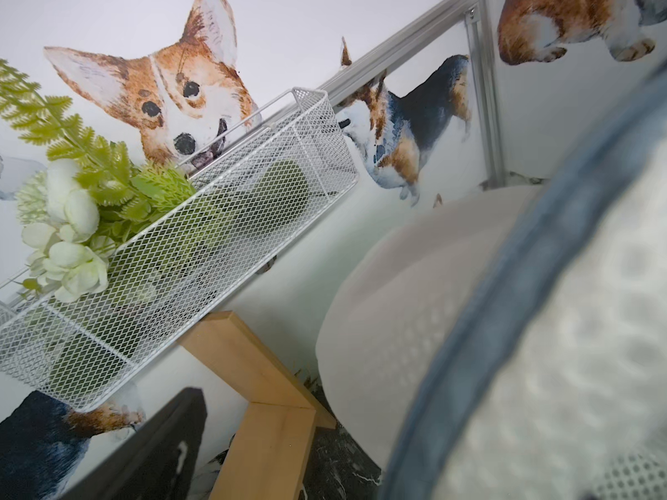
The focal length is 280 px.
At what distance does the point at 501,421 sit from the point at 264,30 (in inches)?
18.01

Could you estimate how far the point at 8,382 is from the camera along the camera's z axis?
0.33 m

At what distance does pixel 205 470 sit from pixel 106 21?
2.102ft

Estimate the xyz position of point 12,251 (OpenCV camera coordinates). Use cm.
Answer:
(-34.8, 0.1, 29.5)

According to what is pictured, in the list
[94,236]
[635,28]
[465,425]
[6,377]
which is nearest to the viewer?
[465,425]

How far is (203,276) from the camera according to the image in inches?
11.31

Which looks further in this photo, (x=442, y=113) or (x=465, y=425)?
(x=442, y=113)

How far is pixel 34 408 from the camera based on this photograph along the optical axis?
0.34 m

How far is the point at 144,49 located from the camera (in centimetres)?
31.2

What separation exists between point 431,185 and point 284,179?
0.43m

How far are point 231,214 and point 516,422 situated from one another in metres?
0.27

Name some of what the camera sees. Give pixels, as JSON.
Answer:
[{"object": "bag", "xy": [613, 303]}]

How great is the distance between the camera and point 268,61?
384 millimetres

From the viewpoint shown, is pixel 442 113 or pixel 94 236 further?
pixel 442 113

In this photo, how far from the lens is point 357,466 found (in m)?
0.44

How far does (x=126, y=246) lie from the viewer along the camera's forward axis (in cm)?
22.4

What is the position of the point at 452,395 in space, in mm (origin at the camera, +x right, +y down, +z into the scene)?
(33, 38, 79)

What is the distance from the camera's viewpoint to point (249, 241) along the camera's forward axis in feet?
1.01
